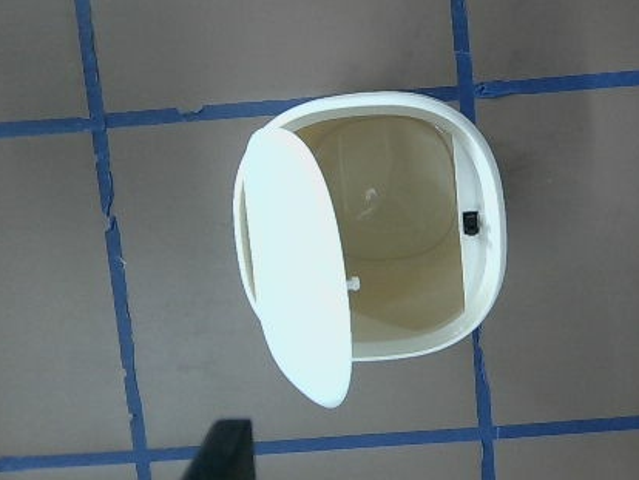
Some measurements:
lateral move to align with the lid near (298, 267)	left by 6.6 centimeters
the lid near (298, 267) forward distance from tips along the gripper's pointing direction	16.8 centimeters
